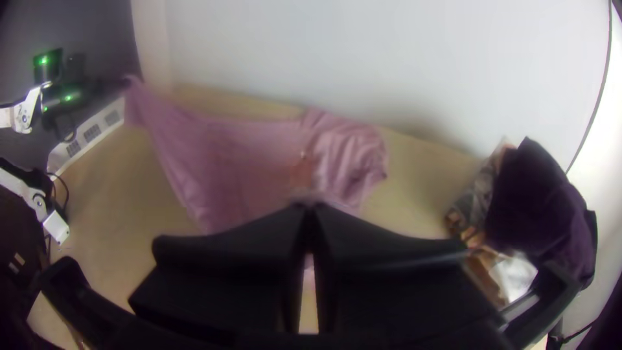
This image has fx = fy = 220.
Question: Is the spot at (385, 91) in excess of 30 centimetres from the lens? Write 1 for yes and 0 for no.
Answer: 1

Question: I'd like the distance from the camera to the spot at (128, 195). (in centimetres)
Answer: About 33.5 centimetres.

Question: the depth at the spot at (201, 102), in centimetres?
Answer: Close to 66.4 centimetres.

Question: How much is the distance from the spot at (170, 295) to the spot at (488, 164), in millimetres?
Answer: 473 millimetres

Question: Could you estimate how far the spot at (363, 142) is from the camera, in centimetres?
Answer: Close to 47.4 centimetres.

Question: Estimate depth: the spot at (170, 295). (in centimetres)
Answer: Estimated at 2.9 centimetres.

